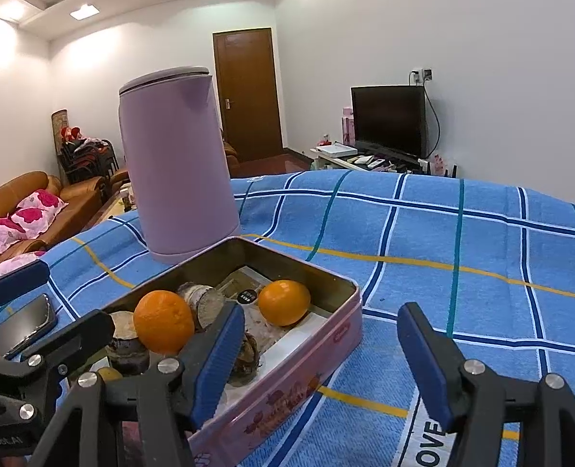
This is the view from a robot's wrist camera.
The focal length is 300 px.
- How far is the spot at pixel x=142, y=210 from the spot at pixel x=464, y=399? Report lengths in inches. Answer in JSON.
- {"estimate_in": 14.7}
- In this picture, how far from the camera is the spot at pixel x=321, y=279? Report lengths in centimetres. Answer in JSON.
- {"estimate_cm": 22.0}
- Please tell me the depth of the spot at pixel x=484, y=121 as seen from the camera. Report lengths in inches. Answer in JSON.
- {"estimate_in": 46.3}
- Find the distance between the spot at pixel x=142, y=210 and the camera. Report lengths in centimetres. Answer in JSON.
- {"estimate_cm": 34.3}
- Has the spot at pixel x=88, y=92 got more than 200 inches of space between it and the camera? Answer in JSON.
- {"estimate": false}
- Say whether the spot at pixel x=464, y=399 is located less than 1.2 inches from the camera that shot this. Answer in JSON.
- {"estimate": false}
